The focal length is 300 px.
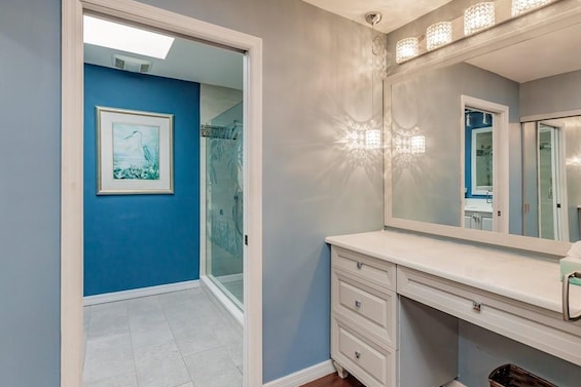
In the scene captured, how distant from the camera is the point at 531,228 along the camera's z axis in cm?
147

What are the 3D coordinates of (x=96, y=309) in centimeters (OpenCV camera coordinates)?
(-190, 114, 290)

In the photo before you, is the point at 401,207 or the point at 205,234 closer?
the point at 401,207

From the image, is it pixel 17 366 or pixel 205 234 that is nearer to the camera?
pixel 17 366

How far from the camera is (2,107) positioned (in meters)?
1.17

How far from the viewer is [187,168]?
138 inches

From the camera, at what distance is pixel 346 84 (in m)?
2.05

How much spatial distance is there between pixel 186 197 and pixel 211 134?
0.79m

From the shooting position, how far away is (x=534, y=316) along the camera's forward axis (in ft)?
3.41

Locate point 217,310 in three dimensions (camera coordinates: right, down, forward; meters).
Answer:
(-0.71, 1.14, 2.89)

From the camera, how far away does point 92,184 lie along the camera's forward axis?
3.01 meters

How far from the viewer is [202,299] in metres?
3.16

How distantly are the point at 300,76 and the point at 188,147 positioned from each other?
2.04 m

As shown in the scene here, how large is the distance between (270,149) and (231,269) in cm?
159

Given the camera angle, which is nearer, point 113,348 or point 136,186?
point 113,348

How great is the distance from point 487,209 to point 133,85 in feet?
11.0

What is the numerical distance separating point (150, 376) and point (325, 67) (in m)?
2.28

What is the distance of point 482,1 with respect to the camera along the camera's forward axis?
1692 mm

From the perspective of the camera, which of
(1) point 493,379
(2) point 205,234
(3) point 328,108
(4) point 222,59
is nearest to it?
(1) point 493,379

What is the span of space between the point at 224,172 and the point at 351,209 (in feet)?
5.37

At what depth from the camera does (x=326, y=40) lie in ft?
6.47

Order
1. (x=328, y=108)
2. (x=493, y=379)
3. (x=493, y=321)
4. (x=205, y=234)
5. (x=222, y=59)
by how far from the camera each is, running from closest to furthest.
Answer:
1. (x=493, y=321)
2. (x=493, y=379)
3. (x=328, y=108)
4. (x=222, y=59)
5. (x=205, y=234)

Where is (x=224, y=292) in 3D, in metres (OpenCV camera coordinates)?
(-0.67, 1.00, 3.01)
